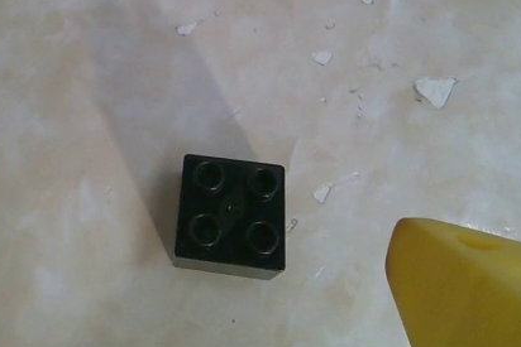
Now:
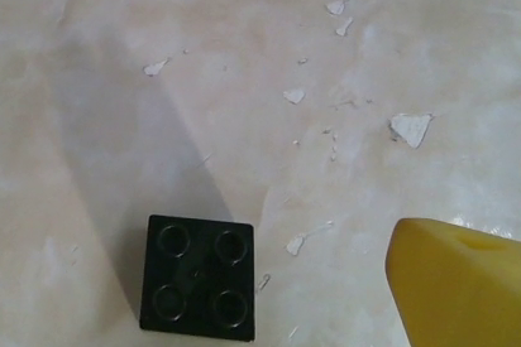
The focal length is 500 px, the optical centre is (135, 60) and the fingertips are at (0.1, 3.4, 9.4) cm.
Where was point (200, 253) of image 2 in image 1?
[233, 189]
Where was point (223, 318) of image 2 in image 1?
[255, 245]
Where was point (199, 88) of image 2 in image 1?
[229, 48]
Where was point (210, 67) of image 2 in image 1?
[240, 29]
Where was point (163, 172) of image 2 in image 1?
[195, 123]
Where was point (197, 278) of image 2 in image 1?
[231, 211]
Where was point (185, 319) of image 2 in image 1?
[219, 247]
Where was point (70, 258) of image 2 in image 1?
[105, 197]
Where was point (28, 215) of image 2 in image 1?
[65, 157]
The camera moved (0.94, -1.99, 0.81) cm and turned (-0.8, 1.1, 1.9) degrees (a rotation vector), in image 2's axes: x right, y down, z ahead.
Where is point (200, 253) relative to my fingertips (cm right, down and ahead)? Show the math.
Same point in image 1: (233, 189)
Lens distortion: small
Without the rotation = (233, 189) rotated by (0.8, -1.1, -1.9) degrees = (227, 178)
Shift in y = 178 - 253 = -75 px
Pixels from centre = 178 - 60 = 118 px
Depth = (focal length × move down - pixels from centre × move ahead) / shift = (500 × (-1.99) - 118 × 0.81) / (-75) = (-995 - 95.58) / (-75) = -1090.58 / (-75) = 14.5 cm
Right of the camera = (x - centre x) × depth / focal length = (200 - 135) × 14.5 / 500 = 1.9 cm
Down from the camera = (y - centre y) × depth / focal length = (253 - 60) × 14.5 / 500 = 5.6 cm
From the fingertips = (right, down, depth) - fingertips = (1.9, 5.6, 14.5) - (0.1, 3.4, 9.4) = (1.8, 2.2, 5.1) cm
Is that point where the fingertips would close? no
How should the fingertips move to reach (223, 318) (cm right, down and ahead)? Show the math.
Same point in image 1: (255, 245)
Lens distortion: small
Without the rotation = (255, 245) rotated by (0.8, -1.1, -1.9) degrees = (250, 232)
Shift in y = 232 - 318 = -86 px
Pixels from centre = 232 - 60 = 172 px
Depth = (focal length × move down - pixels from centre × move ahead) / shift = (500 × (-1.99) - 172 × 0.81) / (-86) = (-995 - 139.32) / (-86) = -1134.32 / (-86) = 13.2 cm
Right of the camera = (x - centre x) × depth / focal length = (223 - 135) × 13.2 / 500 = 2.3 cm
Down from the camera = (y - centre y) × depth / focal length = (318 - 60) × 13.2 / 500 = 6.8 cm
From the fingertips = (right, down, depth) - fingertips = (2.3, 6.8, 13.2) - (0.1, 3.4, 9.4) = (2.2, 3.4, 3.8) cm
Is that point where the fingertips would close? no
